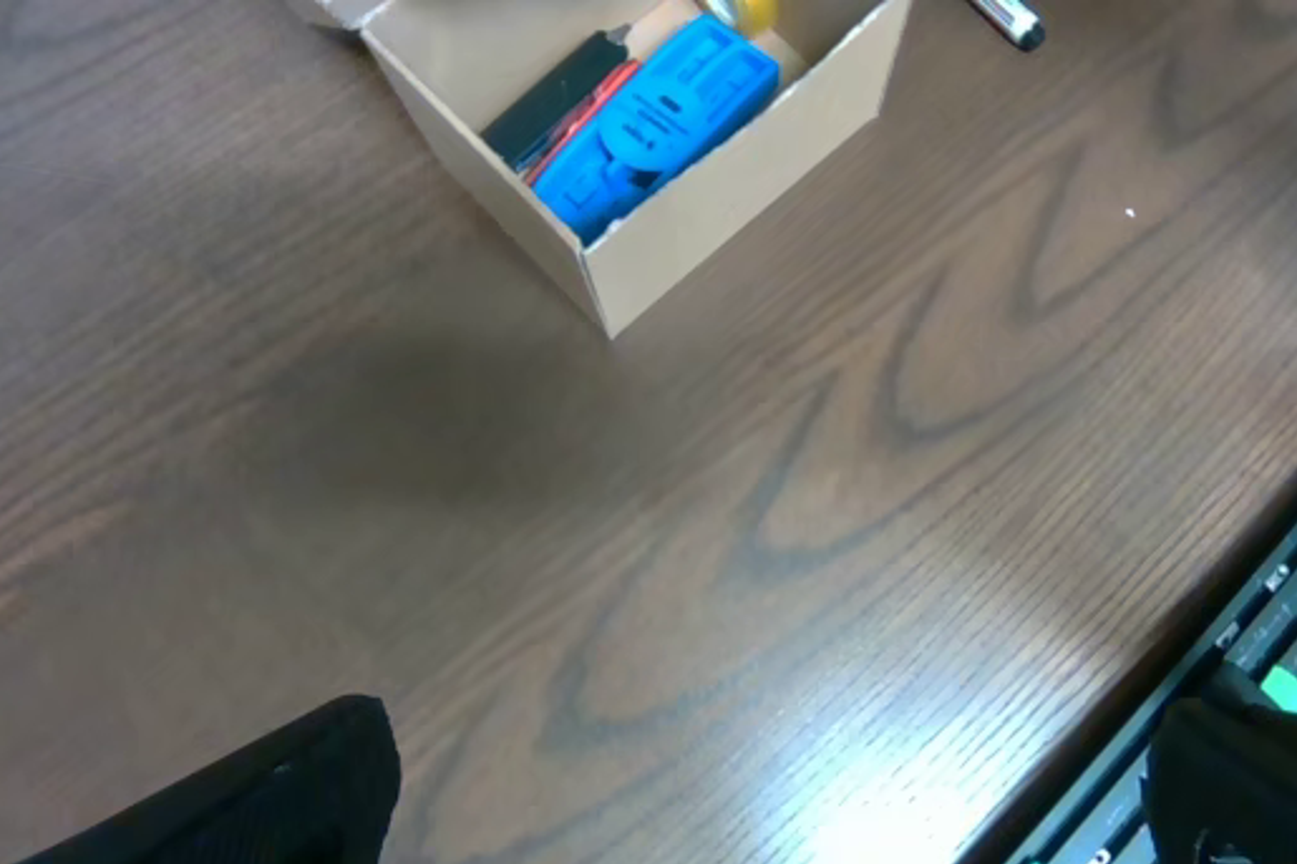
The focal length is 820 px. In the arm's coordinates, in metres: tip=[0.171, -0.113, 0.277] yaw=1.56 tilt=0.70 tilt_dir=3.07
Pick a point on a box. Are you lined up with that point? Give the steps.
Box: at (464, 51)
Going straight down, the gripper lands at: (726, 679)
Error right in the image ≈ -0.127 m
Error up in the image ≈ 0.281 m
Image right, in the arm's axes = (cos(yaw), sin(yaw)) = (cos(1.56), sin(1.56)) = (0.011, 1.000)
Image up, in the arm's axes = (-sin(yaw), cos(yaw)) = (-1.000, 0.011)
Move = error right × image right + error up × image up = -0.127 × (0.011, 1.000) + 0.281 × (-1.000, 0.011) = (-0.282, -0.124) m
Goal = tip + move = (0.171, -0.113) + (-0.282, -0.124) = (-0.111, -0.237) m
Length of the move = √((-0.282)² + (-0.124)²) = 0.308 m
Lined up (within 0.02 m)? 0.308 ≥ 0.02, so no
